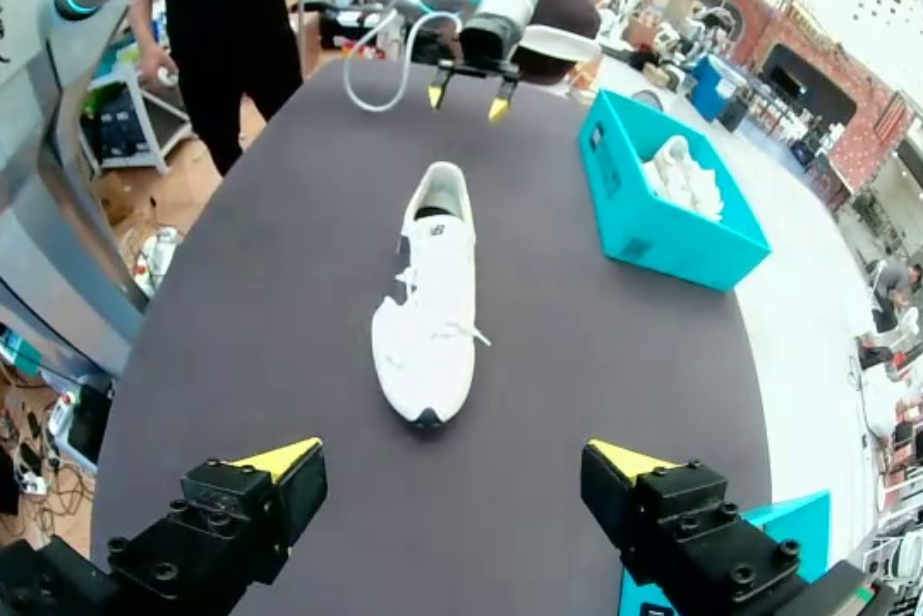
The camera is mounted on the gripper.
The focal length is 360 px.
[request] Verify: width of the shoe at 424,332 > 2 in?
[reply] Yes
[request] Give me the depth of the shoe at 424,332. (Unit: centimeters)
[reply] Roughly 33.9 cm
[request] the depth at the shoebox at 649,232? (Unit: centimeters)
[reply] Roughly 47.1 cm
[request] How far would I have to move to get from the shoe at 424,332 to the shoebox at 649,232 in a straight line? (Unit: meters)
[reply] Roughly 0.369 m
